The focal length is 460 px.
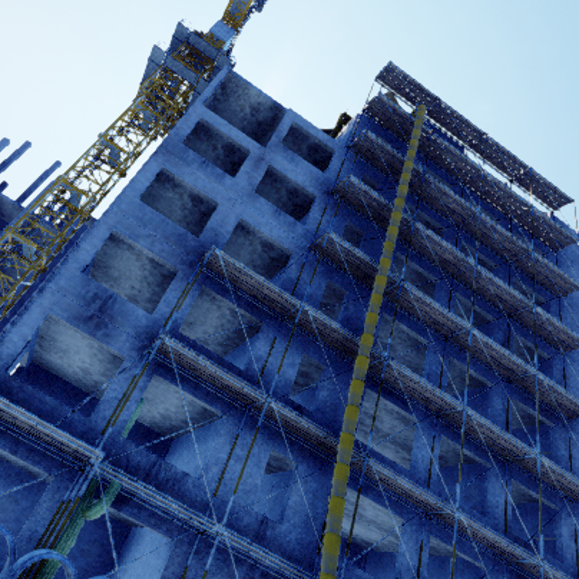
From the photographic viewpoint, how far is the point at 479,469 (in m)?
22.6

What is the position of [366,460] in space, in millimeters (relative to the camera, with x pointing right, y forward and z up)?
(2466, 16159, -5668)

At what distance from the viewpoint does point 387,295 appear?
72.3ft

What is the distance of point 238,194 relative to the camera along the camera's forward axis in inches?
805

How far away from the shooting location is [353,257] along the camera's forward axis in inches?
816

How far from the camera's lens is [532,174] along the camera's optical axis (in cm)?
3282

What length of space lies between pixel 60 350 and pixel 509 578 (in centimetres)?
1977

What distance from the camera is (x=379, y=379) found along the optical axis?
20.0 meters

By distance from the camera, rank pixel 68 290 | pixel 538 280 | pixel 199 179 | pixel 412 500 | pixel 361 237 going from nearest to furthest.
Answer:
pixel 68 290 < pixel 412 500 < pixel 199 179 < pixel 361 237 < pixel 538 280

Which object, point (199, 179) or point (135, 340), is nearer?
point (135, 340)

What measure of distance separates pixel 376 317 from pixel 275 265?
636 cm

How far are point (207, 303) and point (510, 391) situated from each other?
15.7m

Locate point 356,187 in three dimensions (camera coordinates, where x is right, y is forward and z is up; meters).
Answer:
(3.17, 22.69, 5.10)

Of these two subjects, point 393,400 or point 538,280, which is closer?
point 393,400

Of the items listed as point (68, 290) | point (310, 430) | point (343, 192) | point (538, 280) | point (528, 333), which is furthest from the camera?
point (538, 280)

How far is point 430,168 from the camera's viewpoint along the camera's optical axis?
2949cm

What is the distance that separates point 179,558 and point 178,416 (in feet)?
21.2

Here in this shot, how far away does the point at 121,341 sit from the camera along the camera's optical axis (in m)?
15.1

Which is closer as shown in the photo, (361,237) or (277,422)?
(277,422)

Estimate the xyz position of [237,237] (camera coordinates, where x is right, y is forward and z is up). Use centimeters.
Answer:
(-259, 2180, 257)

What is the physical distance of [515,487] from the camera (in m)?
23.6

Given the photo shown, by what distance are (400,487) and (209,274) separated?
34.1 feet

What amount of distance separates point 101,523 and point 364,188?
19196 mm
